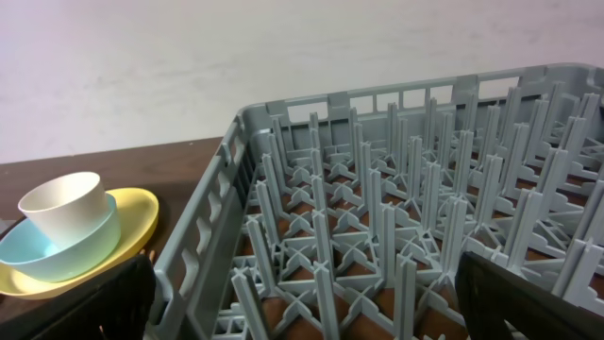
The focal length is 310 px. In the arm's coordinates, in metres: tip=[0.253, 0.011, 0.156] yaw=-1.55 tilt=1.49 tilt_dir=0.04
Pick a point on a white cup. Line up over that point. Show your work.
White cup: pixel (63, 206)
Spot straight below the gripper: below the picture
Error right in the picture ≈ -0.253 m
Error up in the picture ≈ 0.179 m
Picture right, in the arm's axes = (cos(yaw), sin(yaw)) = (cos(-1.55), sin(-1.55)) = (0.021, -1.000)
Picture up, in the arm's axes = (-sin(yaw), cos(yaw)) = (1.000, 0.021)
Move = error right · picture right + error up · picture up = -0.253 · (0.021, -1.000) + 0.179 · (1.000, 0.021) = (0.174, 0.257) m
Target = tip + move = (0.253, 0.011) + (0.174, 0.257) = (0.427, 0.268) m
Length of the move = √(0.174² + 0.257²) = 0.310 m
Lined up to begin with (within 0.02 m)? 0.310 ≥ 0.02, so no
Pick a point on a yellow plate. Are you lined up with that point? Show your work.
Yellow plate: pixel (137, 202)
Spot straight below the gripper: below the picture
Error right in the picture ≈ -0.263 m
Error up in the picture ≈ 0.290 m
Picture right, in the arm's axes = (cos(yaw), sin(yaw)) = (cos(-1.55), sin(-1.55)) = (0.021, -1.000)
Picture up, in the arm's axes = (-sin(yaw), cos(yaw)) = (1.000, 0.021)
Move = error right · picture right + error up · picture up = -0.263 · (0.021, -1.000) + 0.290 · (1.000, 0.021) = (0.284, 0.269) m
Target = tip + move = (0.253, 0.011) + (0.284, 0.269) = (0.537, 0.280) m
Length of the move = √(0.284² + 0.269²) = 0.391 m
Lined up (within 0.02 m)? 0.391 ≥ 0.02, so no
